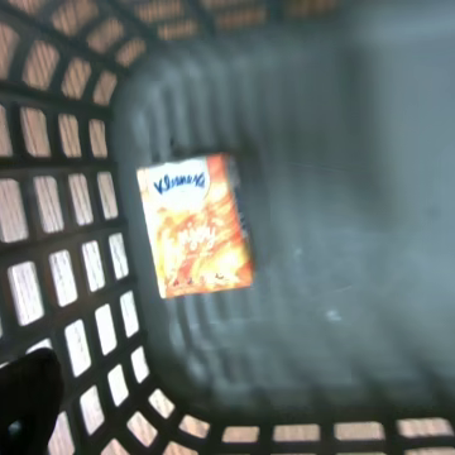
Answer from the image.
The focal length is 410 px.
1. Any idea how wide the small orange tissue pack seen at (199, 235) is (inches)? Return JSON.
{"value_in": 2.1}
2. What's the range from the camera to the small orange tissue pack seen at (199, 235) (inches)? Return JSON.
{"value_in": 9.2}
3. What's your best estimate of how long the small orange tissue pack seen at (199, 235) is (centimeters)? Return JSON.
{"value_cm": 7.6}
